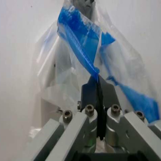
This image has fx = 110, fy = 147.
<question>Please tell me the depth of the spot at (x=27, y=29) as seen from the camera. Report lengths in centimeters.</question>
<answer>27.9 cm</answer>
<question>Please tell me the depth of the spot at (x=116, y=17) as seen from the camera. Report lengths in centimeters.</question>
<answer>34.3 cm</answer>
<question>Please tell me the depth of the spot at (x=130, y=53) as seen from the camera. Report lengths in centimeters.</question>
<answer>39.0 cm</answer>
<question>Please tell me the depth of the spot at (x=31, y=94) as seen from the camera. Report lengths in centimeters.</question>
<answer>31.8 cm</answer>
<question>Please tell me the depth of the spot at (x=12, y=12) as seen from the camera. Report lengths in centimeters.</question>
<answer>26.3 cm</answer>
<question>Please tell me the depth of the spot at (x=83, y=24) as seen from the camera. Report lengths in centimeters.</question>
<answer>12.7 cm</answer>
